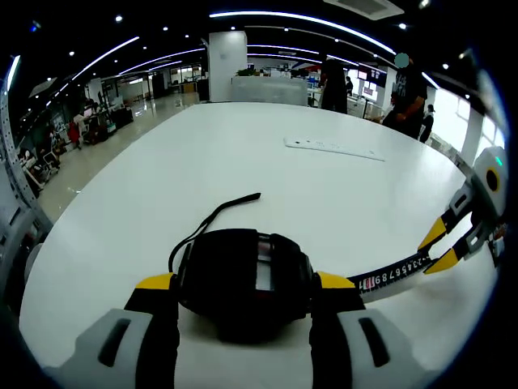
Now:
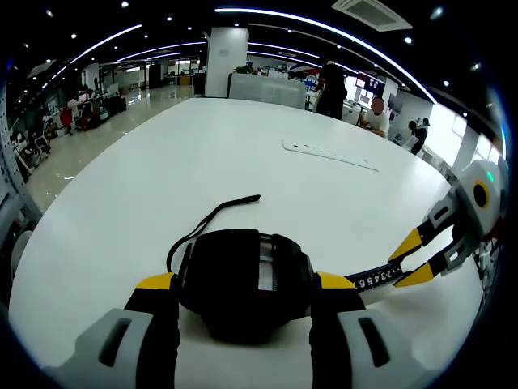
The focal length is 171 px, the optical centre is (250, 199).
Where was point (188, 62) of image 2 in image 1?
[191, 70]
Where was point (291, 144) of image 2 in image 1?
[293, 141]
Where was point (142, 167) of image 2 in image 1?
[147, 174]
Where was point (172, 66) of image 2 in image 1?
[175, 74]
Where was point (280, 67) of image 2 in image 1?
[282, 67]
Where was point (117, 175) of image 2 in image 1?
[124, 184]
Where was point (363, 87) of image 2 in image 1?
[365, 79]
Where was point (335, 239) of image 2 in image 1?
[340, 233]
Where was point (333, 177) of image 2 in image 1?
[337, 170]
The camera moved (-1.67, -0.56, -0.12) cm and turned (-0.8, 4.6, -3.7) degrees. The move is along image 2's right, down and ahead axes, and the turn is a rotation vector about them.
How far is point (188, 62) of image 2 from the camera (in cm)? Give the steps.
Match in image 1: (191, 70)
Lens distortion: too large to triangulate
Depth by eye ≈ 399.6 cm
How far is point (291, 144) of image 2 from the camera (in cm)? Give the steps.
Match in image 1: (293, 141)
Lens distortion: small
Corrected for the turn = (293, 141) rotated by (0.8, -4.6, 3.7) degrees = (282, 142)
Disparity in x = 282 − 291 = -9 px, too small to triangulate
Depth by eye ≈ 41.3 cm
